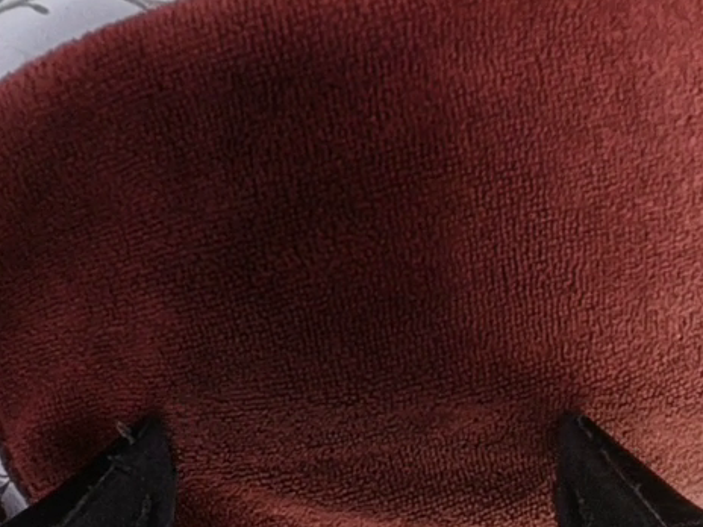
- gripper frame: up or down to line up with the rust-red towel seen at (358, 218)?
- up
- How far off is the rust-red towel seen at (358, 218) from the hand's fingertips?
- ~47 mm
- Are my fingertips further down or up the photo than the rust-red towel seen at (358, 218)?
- down
